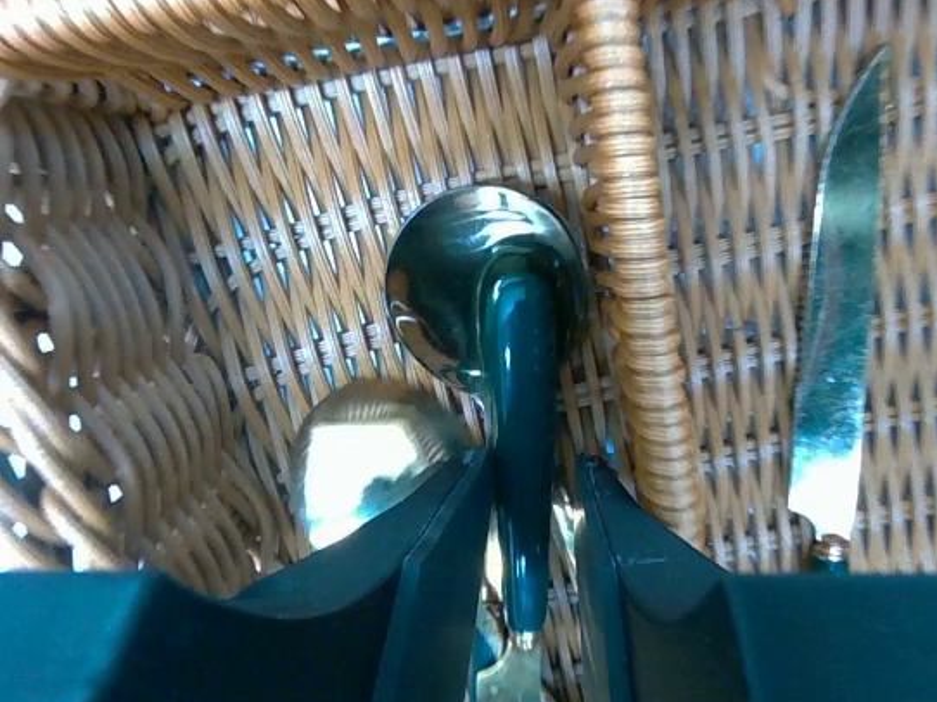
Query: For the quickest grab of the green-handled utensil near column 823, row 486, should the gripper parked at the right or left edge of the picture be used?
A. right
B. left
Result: A
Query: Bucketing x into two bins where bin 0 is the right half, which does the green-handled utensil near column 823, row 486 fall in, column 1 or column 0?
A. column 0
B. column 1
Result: A
